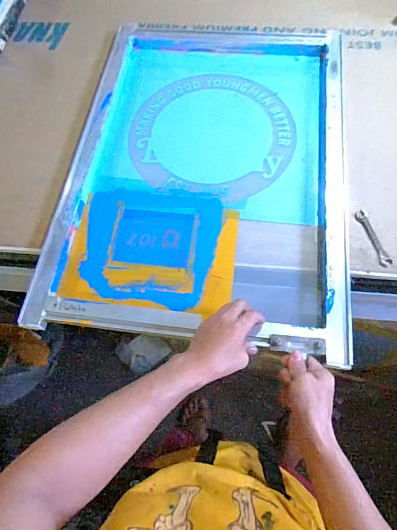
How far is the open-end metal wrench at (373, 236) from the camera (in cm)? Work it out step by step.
Edges: (357, 210), (388, 267)
Actual size parallel to the image plane ≈ 11.6 cm
Size in the image = √((388 - 357)² + (267 - 210)²) = 65 px
Focal length ≈ 340 px
Depth = focal length × actual size / size in the image = 340 × 11.6 / 65 = 60.7 cm
